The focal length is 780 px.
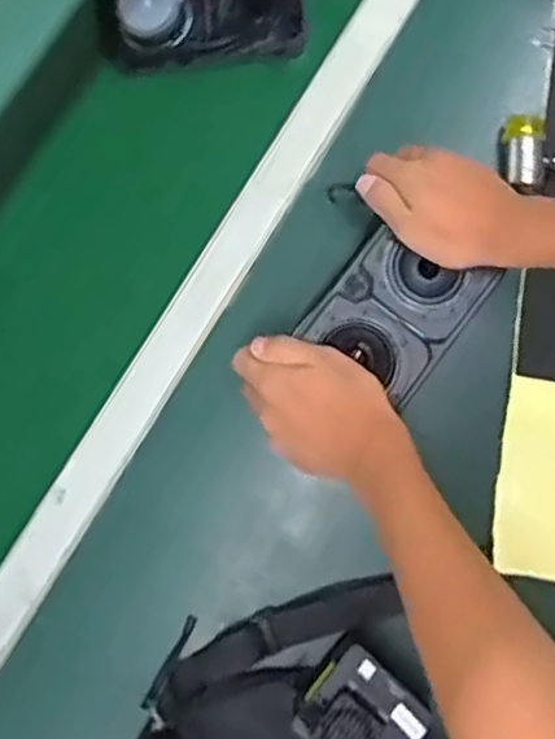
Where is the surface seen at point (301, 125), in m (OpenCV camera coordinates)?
(0.020, -0.222, 0.684)

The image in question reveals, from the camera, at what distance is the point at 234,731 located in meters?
0.673

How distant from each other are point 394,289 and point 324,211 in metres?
0.138

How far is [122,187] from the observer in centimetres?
99.1

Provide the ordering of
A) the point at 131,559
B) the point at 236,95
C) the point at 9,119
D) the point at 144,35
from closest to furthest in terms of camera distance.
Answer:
the point at 144,35
the point at 131,559
the point at 9,119
the point at 236,95

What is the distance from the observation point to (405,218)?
1.781 feet

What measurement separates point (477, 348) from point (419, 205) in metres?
0.167

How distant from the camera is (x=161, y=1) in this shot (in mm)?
613

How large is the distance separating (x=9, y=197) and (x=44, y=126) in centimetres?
9.6

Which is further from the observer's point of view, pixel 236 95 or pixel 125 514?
pixel 236 95

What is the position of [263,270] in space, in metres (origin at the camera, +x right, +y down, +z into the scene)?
(-0.012, -0.088, 0.677)

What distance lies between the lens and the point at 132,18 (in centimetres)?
61.8

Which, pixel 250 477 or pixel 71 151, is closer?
pixel 250 477

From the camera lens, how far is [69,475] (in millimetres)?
681

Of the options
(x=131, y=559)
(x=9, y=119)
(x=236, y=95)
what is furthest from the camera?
(x=236, y=95)

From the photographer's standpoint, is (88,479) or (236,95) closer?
(88,479)

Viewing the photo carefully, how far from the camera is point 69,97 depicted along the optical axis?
942mm

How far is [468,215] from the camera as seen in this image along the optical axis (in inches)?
20.34

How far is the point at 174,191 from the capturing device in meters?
1.018

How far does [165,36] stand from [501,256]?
35.3cm

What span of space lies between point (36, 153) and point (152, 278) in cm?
20.7

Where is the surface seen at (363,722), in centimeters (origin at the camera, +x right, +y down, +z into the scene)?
(6.4, 23.8, 62.4)

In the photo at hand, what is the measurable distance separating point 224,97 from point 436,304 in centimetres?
58.0
